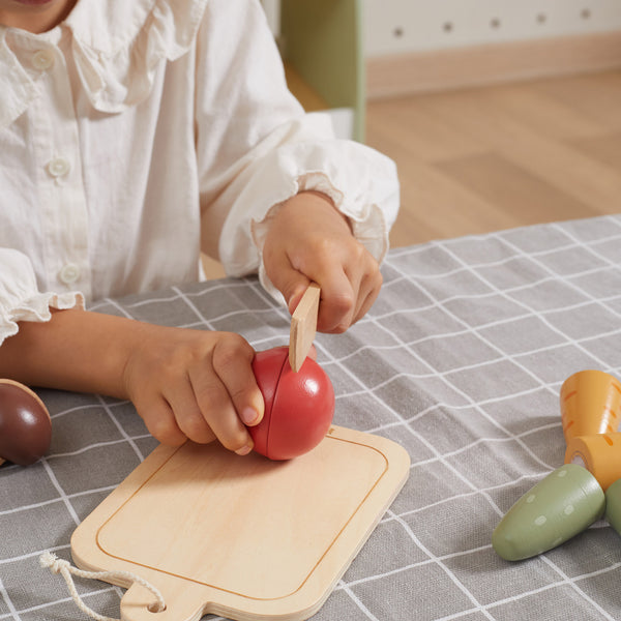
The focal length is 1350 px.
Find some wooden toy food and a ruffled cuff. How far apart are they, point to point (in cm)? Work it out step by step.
Wooden toy food: at (291, 405), depth ≈ 72.1 cm
Ruffled cuff: at (346, 189), depth ≈ 90.2 cm
Offset in the image plane ≈ 13.6 cm
Depth offset = 90.2 - 72.1 = 18.1 cm
Total distance = √(offset in the image plane² + depth offset²) = √(13.6² + 18.1²) = 22.6 cm
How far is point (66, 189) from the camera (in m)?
0.94
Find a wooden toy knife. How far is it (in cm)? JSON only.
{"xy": [303, 327], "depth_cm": 70.5}
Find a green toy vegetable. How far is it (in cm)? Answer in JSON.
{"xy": [550, 513], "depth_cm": 67.0}
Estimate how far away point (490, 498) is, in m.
0.72
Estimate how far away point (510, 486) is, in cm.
72.9
